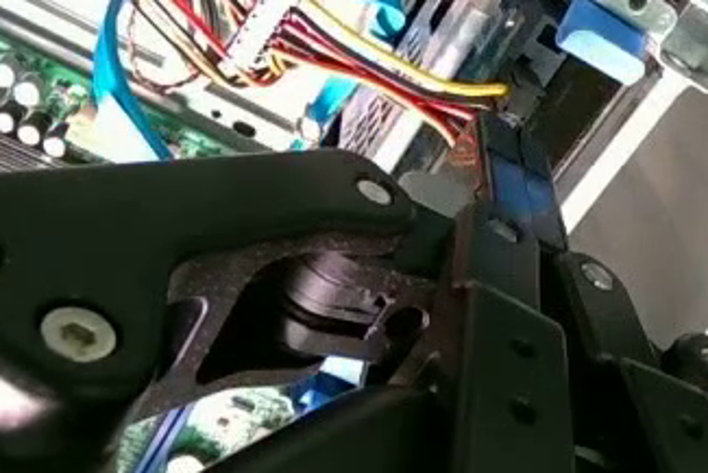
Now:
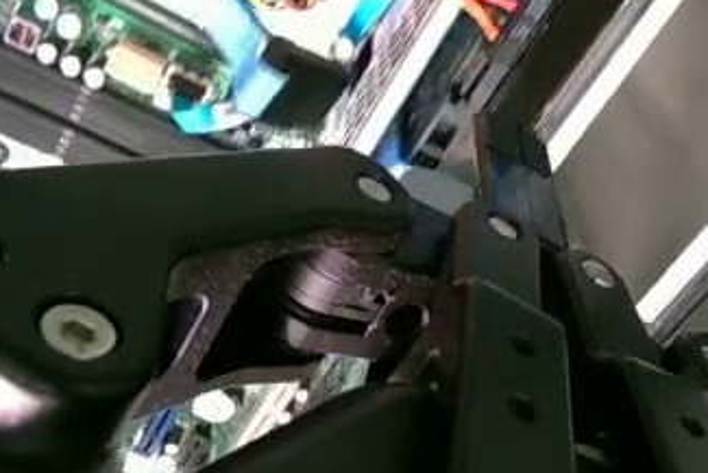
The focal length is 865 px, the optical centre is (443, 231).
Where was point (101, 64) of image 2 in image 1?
[61, 132]
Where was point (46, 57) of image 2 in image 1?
[4, 126]
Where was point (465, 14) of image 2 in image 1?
[428, 127]
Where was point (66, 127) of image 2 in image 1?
hidden
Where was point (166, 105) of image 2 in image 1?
hidden
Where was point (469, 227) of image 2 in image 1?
on the gripper
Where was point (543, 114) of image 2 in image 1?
hidden
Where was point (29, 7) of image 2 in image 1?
out of view
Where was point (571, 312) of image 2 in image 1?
on the gripper
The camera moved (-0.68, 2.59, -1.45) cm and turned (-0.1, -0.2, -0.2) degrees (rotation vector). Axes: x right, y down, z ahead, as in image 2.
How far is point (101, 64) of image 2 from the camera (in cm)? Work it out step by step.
Same point in image 1: (61, 132)
Lens distortion: small
Without the rotation = (61, 132) rotated by (0.1, 0.2, 0.2) degrees = (65, 129)
Parallax in y = 129 − 64 = 65 px
Pixels from centre = 129 − 231 = -102 px
Depth = (focal length × move down − pixels from centre × move ahead) / parallax = (865 × 2.59 − (-102) × (-1.45)) / 65 = (2240.35 − 147.9) / 65 = 2092.45 / 65 = 32.2 cm
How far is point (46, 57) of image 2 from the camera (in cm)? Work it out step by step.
Same point in image 1: (4, 126)
Lens distortion: small
Without the rotation = (4, 126) rotated by (0.1, 0.2, 0.2) degrees = (8, 123)
Parallax in y = 123 − 57 = 66 px
Pixels from centre = 123 − 231 = -108 px
Depth = (focal length × move down − pixels from centre × move ahead) / parallax = (865 × 2.59 − (-108) × (-1.45)) / 66 = (2240.35 − 156.6) / 66 = 2083.75 / 66 = 31.6 cm
